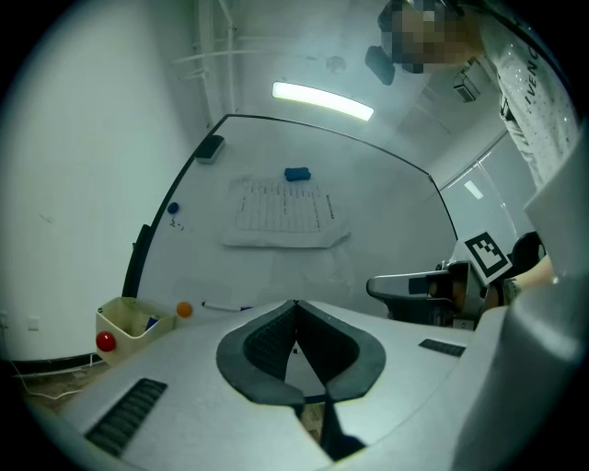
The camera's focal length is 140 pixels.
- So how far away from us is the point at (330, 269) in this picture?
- Depth: 12.0 inches.
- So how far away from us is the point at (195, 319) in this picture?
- Depth: 8.4 inches.
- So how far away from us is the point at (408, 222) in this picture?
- Depth: 16.4 inches.
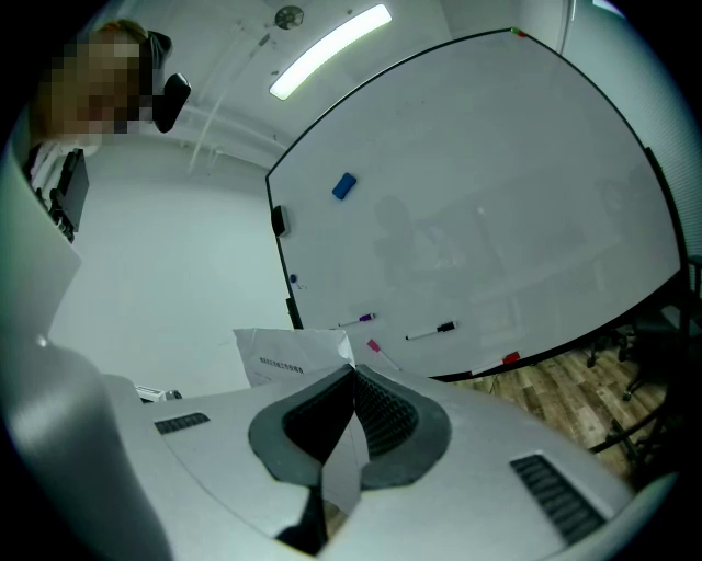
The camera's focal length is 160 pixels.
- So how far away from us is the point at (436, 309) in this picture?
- Depth: 13.4 inches.
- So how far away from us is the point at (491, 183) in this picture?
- Depth: 10.0 inches.
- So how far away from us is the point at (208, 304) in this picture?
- Depth: 52.6 inches.
